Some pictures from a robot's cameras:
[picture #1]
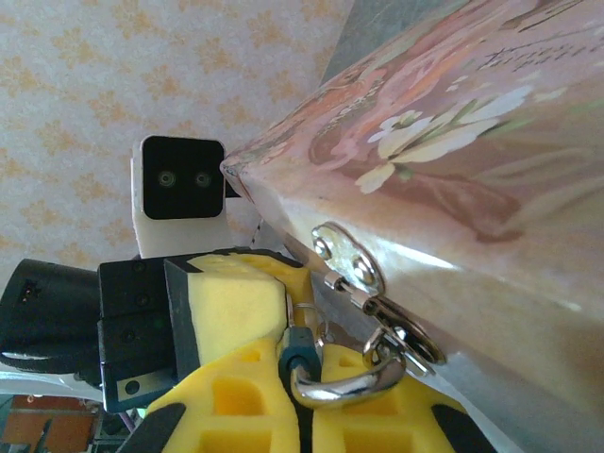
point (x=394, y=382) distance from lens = 3 inches
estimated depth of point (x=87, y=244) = 27 inches
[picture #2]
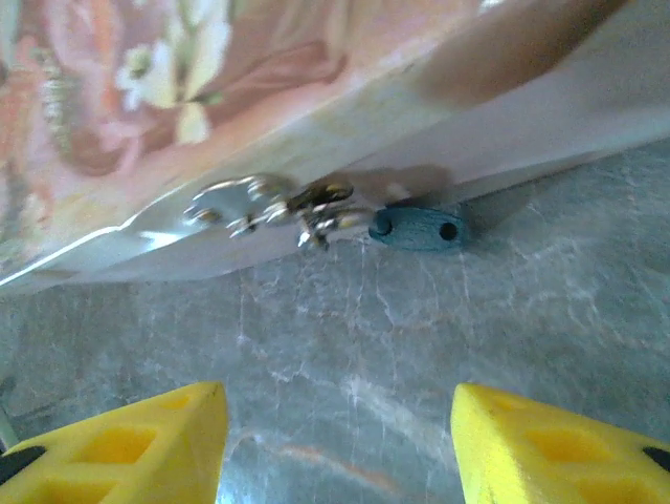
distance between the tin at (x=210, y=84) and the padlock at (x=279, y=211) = 1 inch
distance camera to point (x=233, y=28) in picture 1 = 23 inches
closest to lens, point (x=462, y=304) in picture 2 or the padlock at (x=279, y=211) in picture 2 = The padlock at (x=279, y=211) in picture 2
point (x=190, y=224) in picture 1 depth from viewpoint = 7 inches
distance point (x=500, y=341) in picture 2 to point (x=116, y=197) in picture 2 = 4 inches
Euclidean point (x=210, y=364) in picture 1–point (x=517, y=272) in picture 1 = 2 inches
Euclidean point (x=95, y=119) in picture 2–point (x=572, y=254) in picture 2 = 5 inches
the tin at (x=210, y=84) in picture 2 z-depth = 3 inches
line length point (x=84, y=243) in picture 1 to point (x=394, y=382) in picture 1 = 29 inches
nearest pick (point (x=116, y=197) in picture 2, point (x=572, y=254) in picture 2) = Point (x=116, y=197) in picture 2
